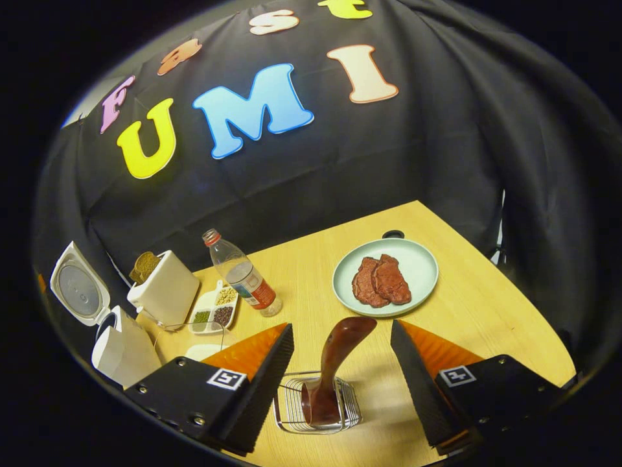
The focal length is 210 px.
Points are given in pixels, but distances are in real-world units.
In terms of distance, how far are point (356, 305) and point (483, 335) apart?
0.709 feet

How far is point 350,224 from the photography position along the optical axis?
0.592m

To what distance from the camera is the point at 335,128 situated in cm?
54.8

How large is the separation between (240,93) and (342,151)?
0.406m

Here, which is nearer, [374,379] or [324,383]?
[324,383]

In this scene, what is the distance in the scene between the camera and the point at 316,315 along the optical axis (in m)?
0.348

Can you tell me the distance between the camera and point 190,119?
0.507 meters

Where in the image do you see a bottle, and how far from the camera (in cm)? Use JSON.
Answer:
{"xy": [241, 272], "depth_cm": 33.4}

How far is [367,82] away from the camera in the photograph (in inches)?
18.25

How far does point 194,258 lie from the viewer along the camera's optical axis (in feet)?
2.511

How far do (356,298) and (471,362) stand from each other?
0.275 m

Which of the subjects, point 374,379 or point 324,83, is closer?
point 374,379

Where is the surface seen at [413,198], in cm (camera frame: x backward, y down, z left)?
(-64.6, -14.2, -35.1)

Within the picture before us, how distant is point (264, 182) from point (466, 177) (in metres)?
0.680

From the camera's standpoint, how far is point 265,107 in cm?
51.7

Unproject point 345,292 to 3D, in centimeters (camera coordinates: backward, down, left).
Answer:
(-35.5, 11.9, -6.0)

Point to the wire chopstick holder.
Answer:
(313, 405)

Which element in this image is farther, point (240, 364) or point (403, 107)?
point (403, 107)

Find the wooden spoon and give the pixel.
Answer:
(334,363)

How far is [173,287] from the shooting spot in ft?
1.523
